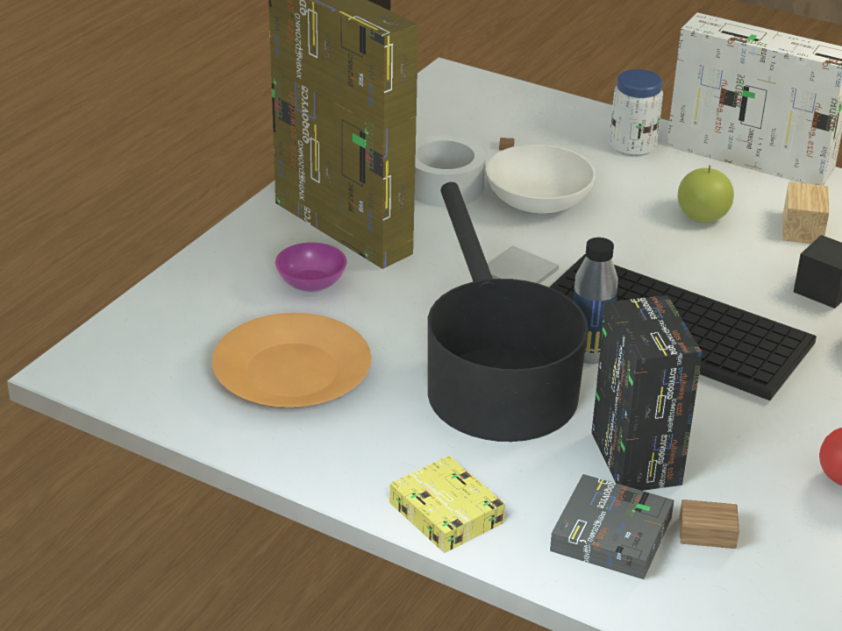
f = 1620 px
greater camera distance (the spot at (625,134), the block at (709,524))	The spot at (625,134)
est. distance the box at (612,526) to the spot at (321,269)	1.8 ft
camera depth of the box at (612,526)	5.1 ft
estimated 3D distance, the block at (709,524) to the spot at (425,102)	3.1 ft
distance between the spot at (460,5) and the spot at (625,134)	8.7 ft
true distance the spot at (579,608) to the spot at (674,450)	0.7 ft
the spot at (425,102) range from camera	7.6 ft
